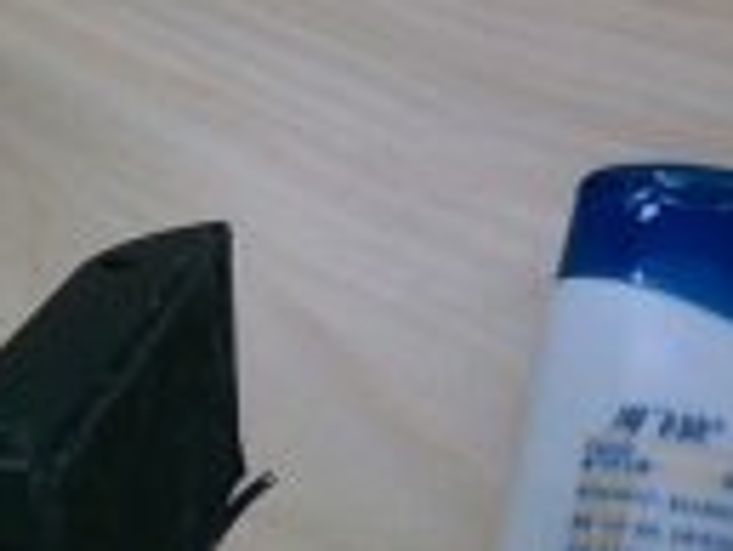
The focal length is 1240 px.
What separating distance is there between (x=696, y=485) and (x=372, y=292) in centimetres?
7.9

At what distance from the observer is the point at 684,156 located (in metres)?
0.21

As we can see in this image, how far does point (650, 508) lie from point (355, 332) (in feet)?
0.24

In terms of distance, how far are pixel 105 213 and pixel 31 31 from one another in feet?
0.17

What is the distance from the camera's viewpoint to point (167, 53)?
0.25 metres

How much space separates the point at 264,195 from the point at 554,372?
0.08m

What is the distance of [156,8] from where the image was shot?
258 millimetres

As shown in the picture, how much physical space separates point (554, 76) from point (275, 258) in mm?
62

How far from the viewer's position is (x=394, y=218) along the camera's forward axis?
0.22 meters

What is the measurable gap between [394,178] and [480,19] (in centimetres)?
3.9

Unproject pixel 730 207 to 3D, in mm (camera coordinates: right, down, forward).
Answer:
(51, -10, 170)

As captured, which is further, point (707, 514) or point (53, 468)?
point (707, 514)

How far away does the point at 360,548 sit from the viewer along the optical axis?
0.20 meters

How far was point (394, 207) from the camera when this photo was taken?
22.3cm

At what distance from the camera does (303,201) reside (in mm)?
229

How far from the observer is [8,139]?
9.83 inches

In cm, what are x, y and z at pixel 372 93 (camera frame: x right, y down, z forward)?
(0.2, -3.5, 23.6)

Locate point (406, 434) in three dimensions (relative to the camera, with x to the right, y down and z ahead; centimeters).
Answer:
(0.7, 2.6, 20.3)

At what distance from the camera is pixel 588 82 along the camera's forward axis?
0.23 m
